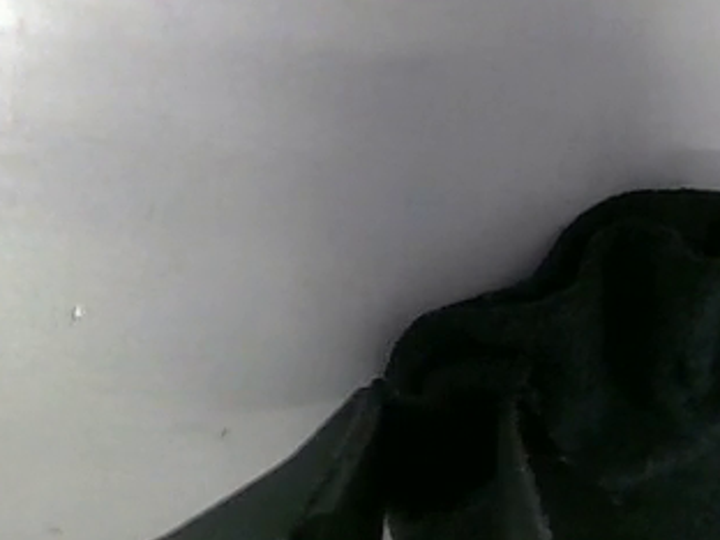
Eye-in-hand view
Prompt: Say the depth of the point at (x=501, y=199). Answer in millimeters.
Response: It's about 138 mm away.

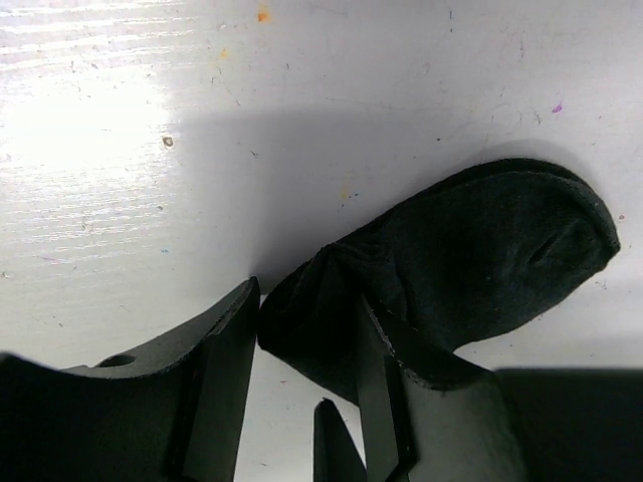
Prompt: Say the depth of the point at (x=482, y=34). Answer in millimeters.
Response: It's about 113 mm away.

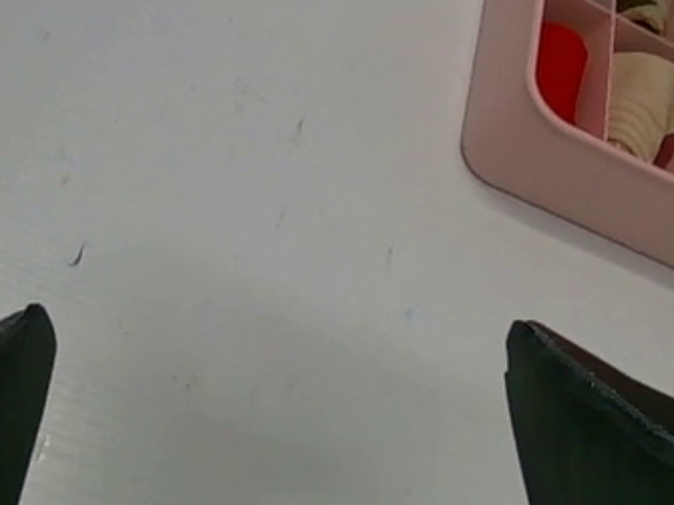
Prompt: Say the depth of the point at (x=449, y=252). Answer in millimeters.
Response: It's about 452 mm away.

